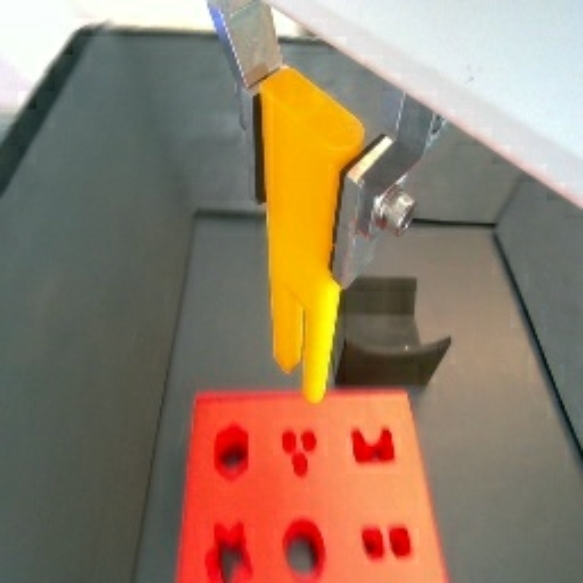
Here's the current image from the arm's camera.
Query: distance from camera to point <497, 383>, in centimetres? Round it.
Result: Roughly 46 cm from the viewpoint.
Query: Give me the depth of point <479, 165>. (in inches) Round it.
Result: It's roughly 23 in from the lens.
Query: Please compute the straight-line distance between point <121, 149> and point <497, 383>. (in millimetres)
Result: My estimate is 546 mm.
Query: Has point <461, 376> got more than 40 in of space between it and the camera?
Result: no
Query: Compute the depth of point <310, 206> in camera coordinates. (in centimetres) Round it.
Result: 13 cm, roughly.
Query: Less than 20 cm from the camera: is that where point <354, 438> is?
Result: no
